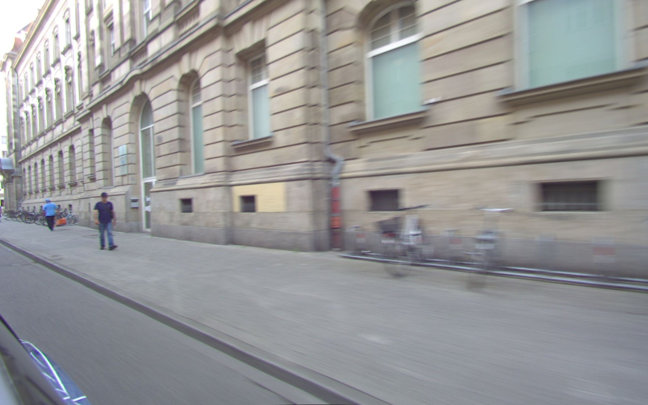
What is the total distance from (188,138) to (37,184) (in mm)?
32622

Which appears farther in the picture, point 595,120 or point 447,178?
point 447,178

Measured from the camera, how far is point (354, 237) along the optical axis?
7.98 m

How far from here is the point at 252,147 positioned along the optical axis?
9876 millimetres

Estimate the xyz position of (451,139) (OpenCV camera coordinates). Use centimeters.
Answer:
(265, -121, 673)

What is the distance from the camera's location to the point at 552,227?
5.45 metres

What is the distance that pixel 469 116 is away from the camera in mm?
6491

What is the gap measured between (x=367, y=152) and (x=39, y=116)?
3738cm

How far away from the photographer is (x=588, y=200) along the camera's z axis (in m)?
5.37

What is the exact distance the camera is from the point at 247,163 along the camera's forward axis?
396 inches

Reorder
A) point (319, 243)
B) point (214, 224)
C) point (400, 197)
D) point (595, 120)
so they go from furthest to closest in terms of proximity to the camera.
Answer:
point (214, 224) > point (319, 243) > point (400, 197) > point (595, 120)

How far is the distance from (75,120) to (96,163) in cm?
864

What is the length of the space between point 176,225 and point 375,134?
26.1 ft

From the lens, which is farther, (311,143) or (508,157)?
(311,143)

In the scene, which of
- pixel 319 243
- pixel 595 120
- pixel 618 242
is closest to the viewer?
pixel 618 242

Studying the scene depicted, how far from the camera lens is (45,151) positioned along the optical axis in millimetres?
30602

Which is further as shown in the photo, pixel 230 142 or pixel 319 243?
pixel 230 142

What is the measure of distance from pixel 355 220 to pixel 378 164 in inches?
54.6

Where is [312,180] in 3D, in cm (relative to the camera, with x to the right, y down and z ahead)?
(-15, -50, 810)

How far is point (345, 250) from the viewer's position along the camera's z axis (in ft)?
26.8

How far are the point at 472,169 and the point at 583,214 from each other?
5.88 feet

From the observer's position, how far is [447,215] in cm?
656

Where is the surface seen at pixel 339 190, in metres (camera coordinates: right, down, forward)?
(0.50, -0.25, 8.17)
